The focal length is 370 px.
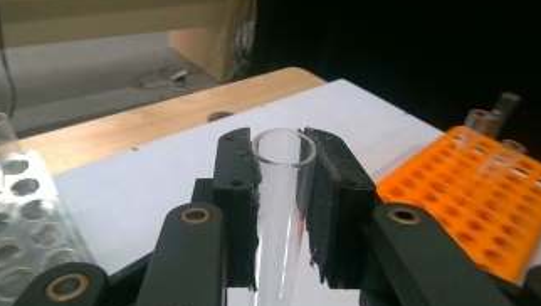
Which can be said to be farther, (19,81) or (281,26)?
(19,81)

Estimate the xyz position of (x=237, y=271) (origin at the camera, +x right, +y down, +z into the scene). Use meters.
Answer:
(-0.008, 0.028, 0.085)

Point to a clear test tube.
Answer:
(279, 239)

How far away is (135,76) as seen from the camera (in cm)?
194.1

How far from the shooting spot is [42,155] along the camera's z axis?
0.383 m

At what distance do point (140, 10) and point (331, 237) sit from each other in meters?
1.692

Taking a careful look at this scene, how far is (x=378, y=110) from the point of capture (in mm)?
573

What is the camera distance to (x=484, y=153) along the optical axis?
1.401 feet

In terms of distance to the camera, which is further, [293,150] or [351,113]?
[351,113]

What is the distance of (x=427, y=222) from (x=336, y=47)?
139.6 centimetres

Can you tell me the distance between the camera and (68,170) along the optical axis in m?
0.344

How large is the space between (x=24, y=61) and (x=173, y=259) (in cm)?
230.1

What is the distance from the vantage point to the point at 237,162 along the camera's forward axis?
0.091 meters

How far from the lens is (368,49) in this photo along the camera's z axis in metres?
1.286

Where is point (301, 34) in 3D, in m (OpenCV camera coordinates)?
(0.124, -0.484, 1.508)

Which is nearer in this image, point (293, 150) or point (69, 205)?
point (293, 150)

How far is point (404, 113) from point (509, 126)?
598 millimetres

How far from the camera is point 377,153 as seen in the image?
476 millimetres
